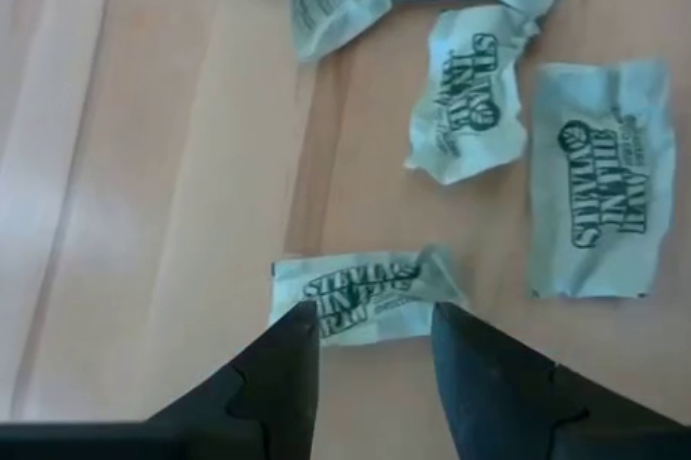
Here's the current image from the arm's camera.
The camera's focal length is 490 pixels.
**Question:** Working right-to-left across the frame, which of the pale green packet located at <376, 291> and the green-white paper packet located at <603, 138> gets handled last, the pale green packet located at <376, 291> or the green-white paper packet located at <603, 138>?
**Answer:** the pale green packet

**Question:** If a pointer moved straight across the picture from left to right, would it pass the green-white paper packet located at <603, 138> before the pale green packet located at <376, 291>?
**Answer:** no

